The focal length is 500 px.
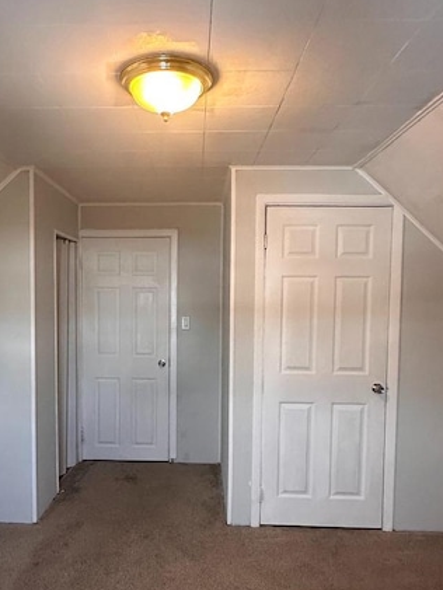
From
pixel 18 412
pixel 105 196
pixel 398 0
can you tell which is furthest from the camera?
pixel 105 196

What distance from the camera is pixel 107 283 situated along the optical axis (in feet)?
14.4

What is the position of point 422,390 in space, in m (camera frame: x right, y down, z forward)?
(1.24, 0.61, 3.26)

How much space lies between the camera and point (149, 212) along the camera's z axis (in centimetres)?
439

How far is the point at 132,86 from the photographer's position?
1.85 meters

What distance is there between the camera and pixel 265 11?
1.50 metres

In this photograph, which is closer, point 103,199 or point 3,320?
point 3,320

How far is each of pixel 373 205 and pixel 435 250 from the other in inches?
18.4

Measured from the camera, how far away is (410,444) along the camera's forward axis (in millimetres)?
3258

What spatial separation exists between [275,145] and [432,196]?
88cm

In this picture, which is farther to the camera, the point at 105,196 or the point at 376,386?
the point at 105,196

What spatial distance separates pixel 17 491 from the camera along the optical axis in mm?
3099

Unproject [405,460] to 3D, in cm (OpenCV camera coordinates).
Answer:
(115, 106, 326)

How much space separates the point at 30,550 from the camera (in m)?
2.79

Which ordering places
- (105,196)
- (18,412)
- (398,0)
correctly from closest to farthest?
(398,0) → (18,412) → (105,196)

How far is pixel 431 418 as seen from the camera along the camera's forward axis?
10.7 ft

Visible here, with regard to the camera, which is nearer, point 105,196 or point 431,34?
point 431,34

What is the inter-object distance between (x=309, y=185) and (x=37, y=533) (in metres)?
2.77

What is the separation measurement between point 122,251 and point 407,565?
311cm

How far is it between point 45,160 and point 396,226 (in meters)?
2.17

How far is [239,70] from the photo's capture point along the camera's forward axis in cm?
186

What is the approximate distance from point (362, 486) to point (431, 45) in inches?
101

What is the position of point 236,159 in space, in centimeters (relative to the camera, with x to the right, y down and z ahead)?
(7, -80, 308)
